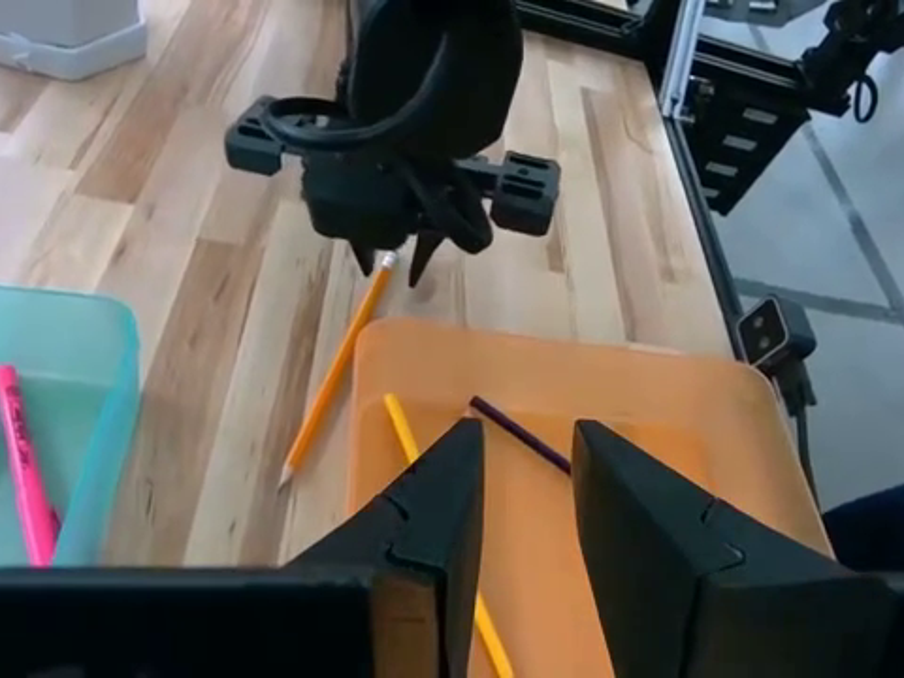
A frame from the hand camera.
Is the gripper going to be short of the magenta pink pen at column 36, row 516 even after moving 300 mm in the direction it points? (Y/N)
N
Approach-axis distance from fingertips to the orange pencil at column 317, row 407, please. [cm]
22.2 cm
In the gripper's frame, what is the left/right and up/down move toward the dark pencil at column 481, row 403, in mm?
12 mm left, 108 mm down
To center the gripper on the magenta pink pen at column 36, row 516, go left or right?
Left
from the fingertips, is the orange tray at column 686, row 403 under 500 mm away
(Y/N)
Y
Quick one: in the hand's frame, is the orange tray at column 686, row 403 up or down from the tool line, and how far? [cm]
11.9 cm down
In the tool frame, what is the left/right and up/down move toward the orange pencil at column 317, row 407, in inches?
4.2 in left, 3.9 in down
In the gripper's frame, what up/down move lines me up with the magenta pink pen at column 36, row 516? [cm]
11.3 cm down
